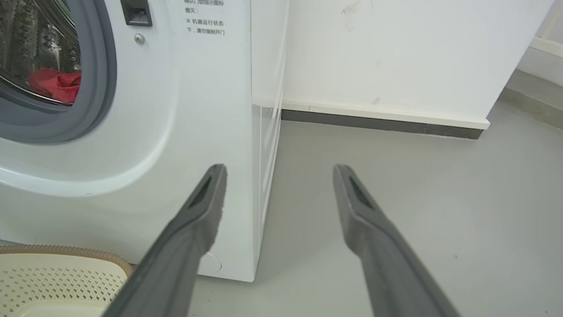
Does the spot at pixel (161, 120) lie farther from the camera than the spot at pixel (276, 177)?
A) No B) Yes
Answer: A)
What depth would a depth sensor at the camera report for the spot at pixel (93, 292)?
A) 46.3 centimetres B) 145.1 centimetres C) 81.9 centimetres D) 26.1 centimetres
Answer: A)
Estimate depth: the spot at pixel (526, 171).
A) 42.5 centimetres B) 81.3 centimetres C) 11.6 centimetres D) 22.2 centimetres
Answer: B)
Where along the depth axis is the spot at pixel (414, 16), counting from the camera?
A) 70.6 centimetres B) 136.0 centimetres
Answer: A)
How far off is the spot at pixel (232, 73) from whoever took this picture?
A) 22.8 centimetres B) 11.1 centimetres
Answer: A)
